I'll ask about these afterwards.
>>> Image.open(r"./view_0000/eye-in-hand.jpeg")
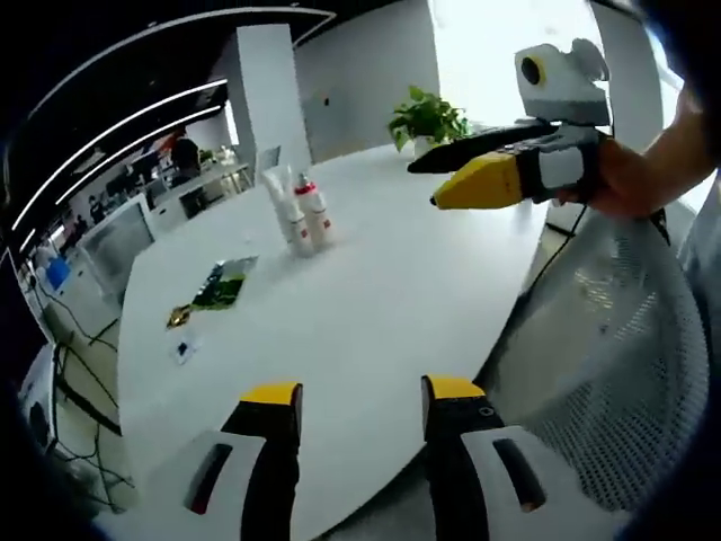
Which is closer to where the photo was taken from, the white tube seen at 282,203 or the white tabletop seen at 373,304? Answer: white tabletop
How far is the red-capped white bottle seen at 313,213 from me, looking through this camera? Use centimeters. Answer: 44.6
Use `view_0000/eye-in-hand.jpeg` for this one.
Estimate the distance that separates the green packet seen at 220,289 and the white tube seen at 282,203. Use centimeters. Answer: 21.3
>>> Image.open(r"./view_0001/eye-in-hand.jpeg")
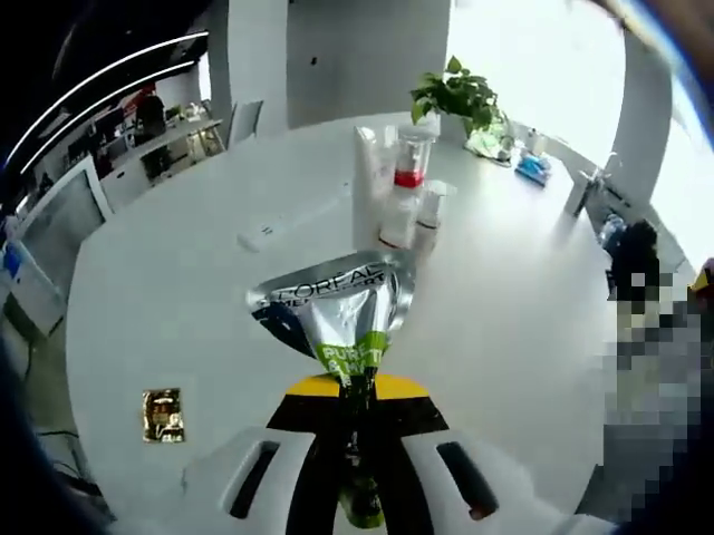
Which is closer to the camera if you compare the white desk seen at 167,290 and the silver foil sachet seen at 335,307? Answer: silver foil sachet
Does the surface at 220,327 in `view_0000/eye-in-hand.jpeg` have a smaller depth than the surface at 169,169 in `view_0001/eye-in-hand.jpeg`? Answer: yes
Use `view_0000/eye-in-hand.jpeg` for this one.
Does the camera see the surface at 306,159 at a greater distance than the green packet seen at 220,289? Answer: yes
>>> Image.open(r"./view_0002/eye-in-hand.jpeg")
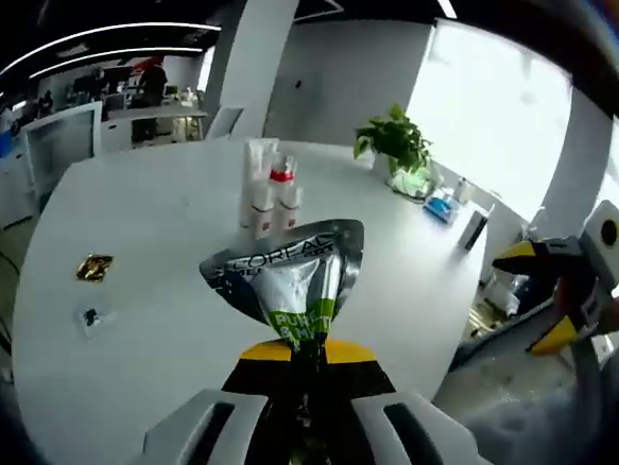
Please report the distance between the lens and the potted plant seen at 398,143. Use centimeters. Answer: 94.2
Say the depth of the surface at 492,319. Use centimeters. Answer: 133.0
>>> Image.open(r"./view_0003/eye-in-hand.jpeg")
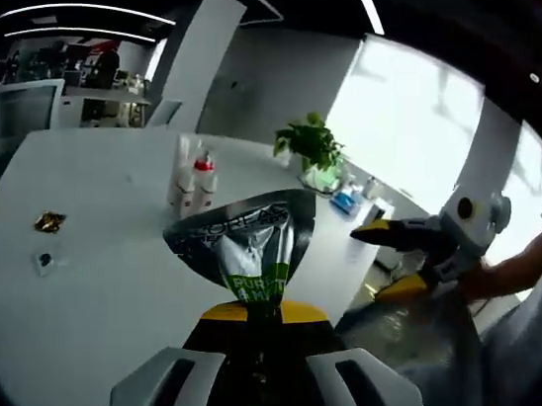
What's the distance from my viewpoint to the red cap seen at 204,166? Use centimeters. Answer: 42.6
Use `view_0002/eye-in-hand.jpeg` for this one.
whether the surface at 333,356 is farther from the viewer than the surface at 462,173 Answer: no
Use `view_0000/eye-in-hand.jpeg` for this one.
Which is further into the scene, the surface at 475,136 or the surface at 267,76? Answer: surface at 267,76
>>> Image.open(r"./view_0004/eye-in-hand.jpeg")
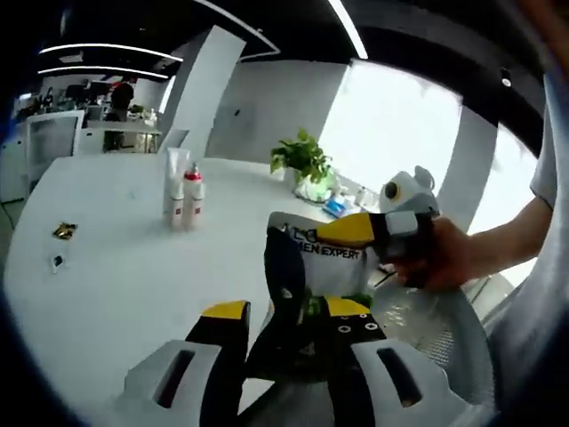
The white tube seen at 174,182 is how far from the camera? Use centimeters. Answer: 35.3
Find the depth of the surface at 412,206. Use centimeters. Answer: 18.7
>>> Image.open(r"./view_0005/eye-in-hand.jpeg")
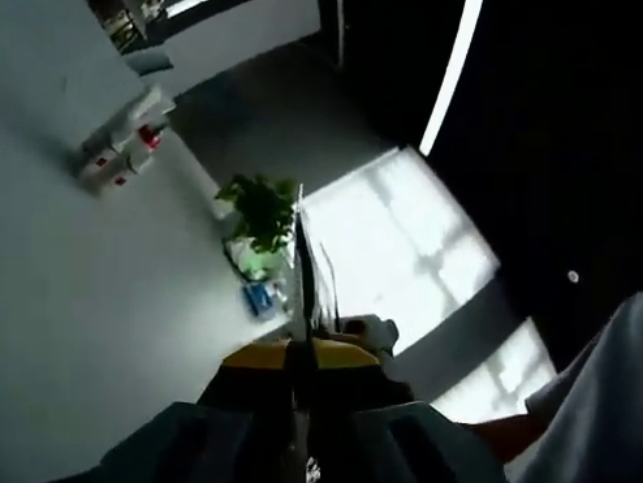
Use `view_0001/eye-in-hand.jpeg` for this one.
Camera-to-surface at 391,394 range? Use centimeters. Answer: 8.5
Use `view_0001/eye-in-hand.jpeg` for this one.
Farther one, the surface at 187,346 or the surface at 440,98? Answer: surface at 440,98
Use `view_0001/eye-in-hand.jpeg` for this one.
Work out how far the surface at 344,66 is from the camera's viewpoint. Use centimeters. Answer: 203.8
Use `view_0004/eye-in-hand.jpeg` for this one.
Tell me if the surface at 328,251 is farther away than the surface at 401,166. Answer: no
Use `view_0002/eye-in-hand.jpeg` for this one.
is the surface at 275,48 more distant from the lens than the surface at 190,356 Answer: yes
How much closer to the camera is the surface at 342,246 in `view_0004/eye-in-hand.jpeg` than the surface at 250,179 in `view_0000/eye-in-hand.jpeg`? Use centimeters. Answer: 221.4
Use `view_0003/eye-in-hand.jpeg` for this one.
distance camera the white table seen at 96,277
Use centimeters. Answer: 22.0
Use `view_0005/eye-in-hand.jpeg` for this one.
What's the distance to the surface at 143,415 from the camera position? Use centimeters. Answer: 21.0
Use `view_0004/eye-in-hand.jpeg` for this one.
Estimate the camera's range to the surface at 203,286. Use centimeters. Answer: 28.6
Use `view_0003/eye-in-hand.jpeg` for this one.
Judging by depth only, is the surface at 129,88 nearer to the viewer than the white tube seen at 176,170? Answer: no
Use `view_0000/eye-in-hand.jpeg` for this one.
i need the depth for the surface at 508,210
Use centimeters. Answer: 55.4
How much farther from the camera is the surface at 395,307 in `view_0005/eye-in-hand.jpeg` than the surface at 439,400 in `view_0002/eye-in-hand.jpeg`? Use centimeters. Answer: 226.6
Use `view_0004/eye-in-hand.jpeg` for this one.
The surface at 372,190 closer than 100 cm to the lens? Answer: no
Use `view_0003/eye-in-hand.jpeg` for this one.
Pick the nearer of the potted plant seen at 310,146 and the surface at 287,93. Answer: potted plant seen at 310,146
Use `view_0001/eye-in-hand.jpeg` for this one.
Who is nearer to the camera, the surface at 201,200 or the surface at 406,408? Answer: surface at 406,408
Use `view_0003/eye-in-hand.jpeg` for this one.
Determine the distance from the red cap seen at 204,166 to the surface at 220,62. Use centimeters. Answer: 293.5
